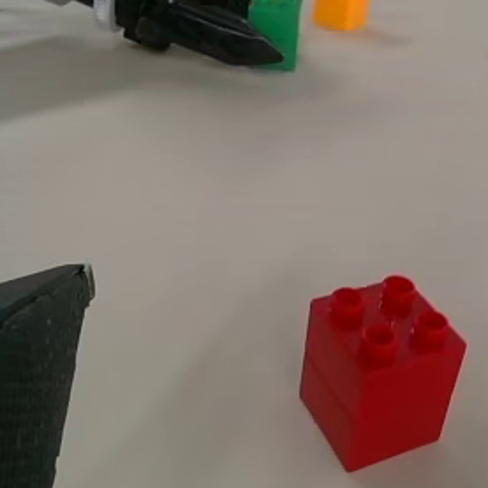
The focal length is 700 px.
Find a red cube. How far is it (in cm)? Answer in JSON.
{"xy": [381, 372], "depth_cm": 17.3}
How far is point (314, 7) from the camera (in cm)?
53.8
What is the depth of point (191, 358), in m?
0.225
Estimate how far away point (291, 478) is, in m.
0.190
